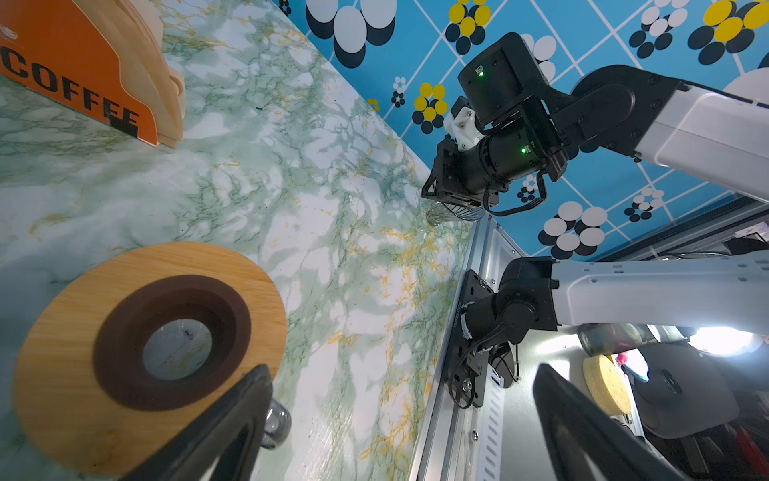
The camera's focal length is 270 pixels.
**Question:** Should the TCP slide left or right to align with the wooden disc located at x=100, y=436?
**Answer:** left

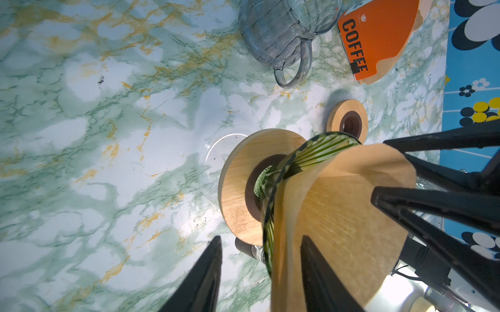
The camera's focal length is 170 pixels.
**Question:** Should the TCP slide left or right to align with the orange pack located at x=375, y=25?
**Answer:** right

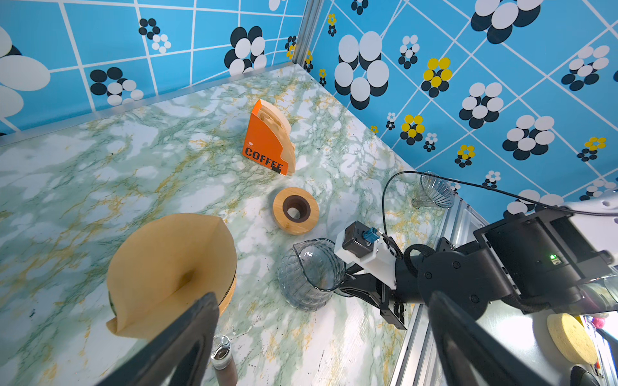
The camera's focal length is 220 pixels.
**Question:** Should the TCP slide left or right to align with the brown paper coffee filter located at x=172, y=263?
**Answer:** left

